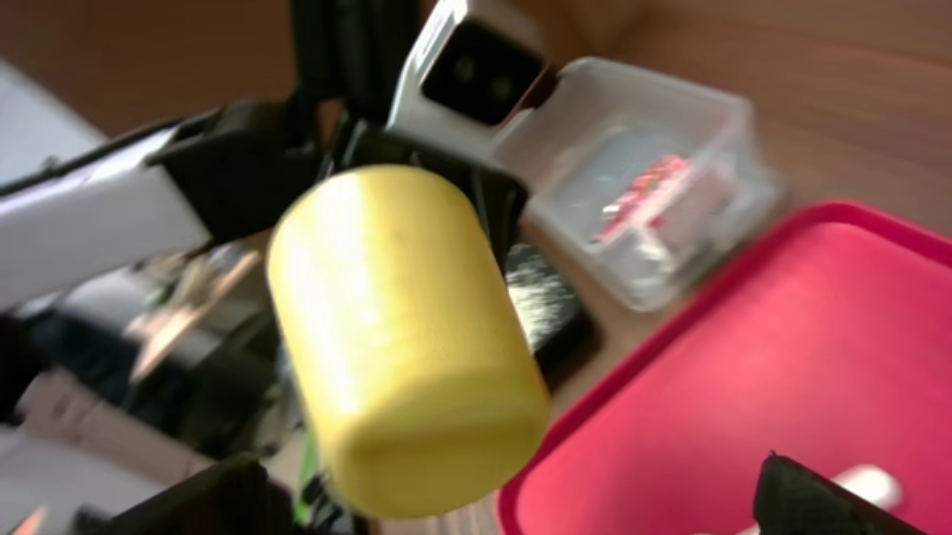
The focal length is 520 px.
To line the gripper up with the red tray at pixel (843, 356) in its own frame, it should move 9 inches to the right and 5 inches down.
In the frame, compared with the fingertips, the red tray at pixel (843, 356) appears higher.
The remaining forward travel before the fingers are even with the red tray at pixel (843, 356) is 10 inches.
